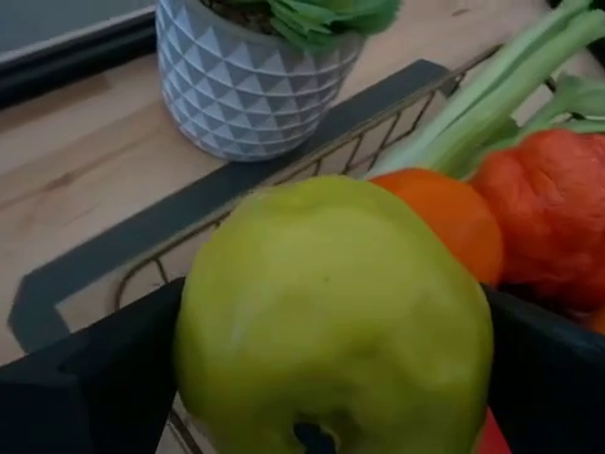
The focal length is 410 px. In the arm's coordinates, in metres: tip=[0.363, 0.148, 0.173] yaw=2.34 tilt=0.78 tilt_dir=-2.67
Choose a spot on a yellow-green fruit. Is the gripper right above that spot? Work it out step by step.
Yellow-green fruit: pixel (329, 315)
Spot straight below the gripper: (331, 302)
Error right in the picture ≈ -0.014 m
Error up in the picture ≈ -0.010 m
Picture right, in the arm's axes = (cos(yaw), sin(yaw)) = (cos(2.34), sin(2.34)) = (-0.696, 0.718)
Picture up, in the arm's axes = (-sin(yaw), cos(yaw)) = (-0.718, -0.696)
Move = error right × picture right + error up × picture up = -0.014 × (-0.696, 0.718) + (-0.010) × (-0.718, -0.696) = (0.017, -0.003) m
Target = tip + move = (0.363, 0.148) + (0.017, -0.003) = (0.380, 0.145) m
Distance to move = √(0.017² + (-0.003)²) = 0.017 m
Lined up (within 0.02 m)? 0.017 < 0.02, so yes
